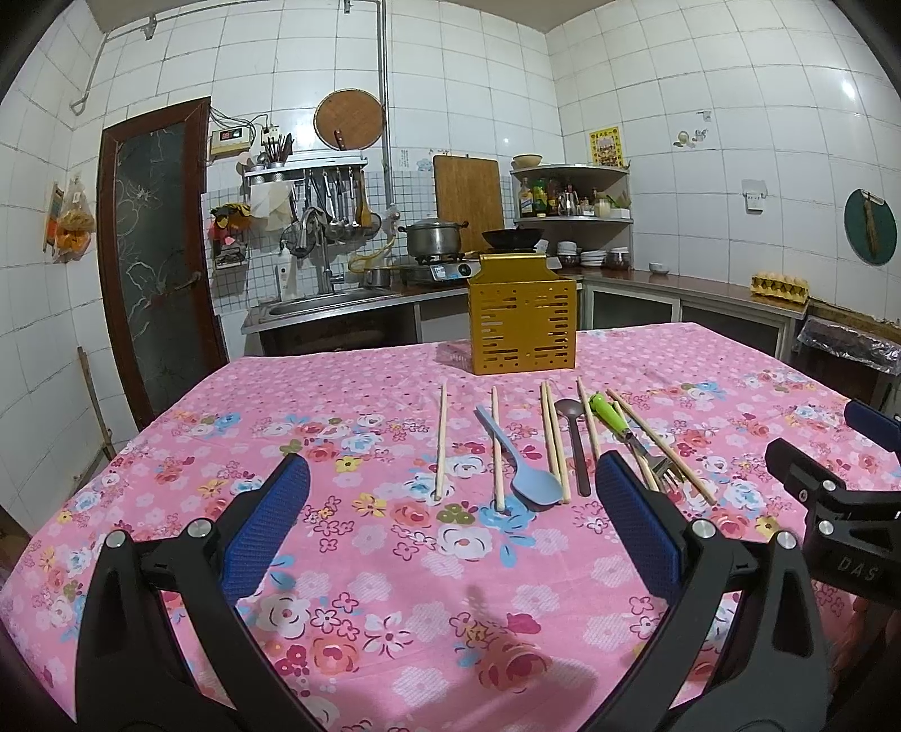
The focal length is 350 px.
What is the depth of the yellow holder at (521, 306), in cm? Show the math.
True span ≈ 15.3 cm
Edges: (469, 314), (576, 312)
Span in pixels = √((576 − 469)² + (314 − 312)²) = 107 px
Distance = focal length × true span ÷ span in pixels = 350 × 15.3 ÷ 107 = 50.0 cm
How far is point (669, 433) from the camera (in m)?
0.297
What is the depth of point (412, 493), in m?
0.261
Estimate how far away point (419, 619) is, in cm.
15.1
